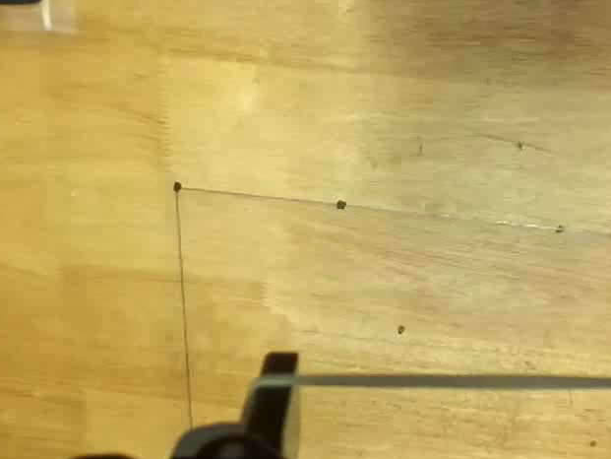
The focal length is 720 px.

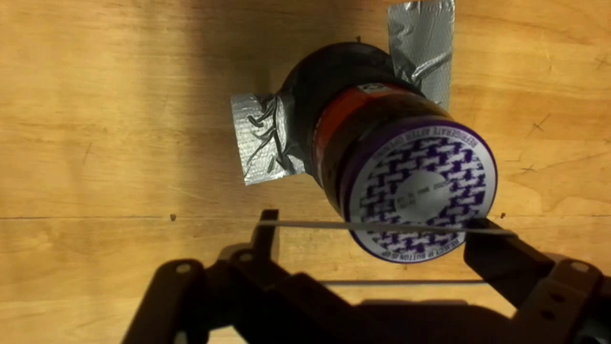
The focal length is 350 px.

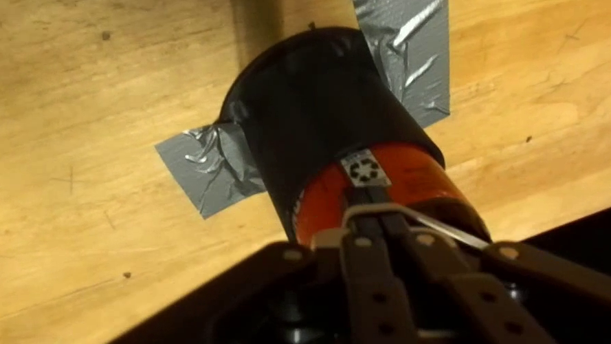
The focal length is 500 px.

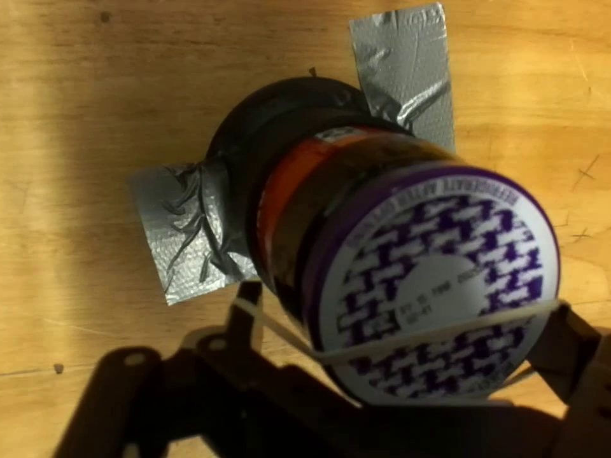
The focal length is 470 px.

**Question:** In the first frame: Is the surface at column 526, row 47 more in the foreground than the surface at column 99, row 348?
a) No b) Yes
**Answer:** b

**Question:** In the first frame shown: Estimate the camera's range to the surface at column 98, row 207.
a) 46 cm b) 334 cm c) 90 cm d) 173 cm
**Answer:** a

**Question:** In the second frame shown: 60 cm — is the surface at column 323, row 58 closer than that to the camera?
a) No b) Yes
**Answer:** b

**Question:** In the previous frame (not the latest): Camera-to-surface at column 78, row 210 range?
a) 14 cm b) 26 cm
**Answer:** b

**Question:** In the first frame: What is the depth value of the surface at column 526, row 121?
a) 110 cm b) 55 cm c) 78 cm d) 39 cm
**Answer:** d

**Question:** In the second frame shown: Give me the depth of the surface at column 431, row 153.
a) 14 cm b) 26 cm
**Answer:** a

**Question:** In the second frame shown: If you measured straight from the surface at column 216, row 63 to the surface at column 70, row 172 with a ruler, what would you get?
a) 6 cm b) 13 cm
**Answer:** b

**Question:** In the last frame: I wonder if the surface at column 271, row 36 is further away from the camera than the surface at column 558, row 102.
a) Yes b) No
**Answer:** b

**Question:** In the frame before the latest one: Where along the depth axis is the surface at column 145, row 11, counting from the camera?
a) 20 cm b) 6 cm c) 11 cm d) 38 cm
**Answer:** a

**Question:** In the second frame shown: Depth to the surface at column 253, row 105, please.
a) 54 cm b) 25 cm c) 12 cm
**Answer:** b

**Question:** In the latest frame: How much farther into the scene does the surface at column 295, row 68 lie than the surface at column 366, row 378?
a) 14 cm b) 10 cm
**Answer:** b

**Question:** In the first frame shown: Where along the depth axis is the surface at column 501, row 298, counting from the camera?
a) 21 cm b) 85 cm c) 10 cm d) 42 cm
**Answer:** d

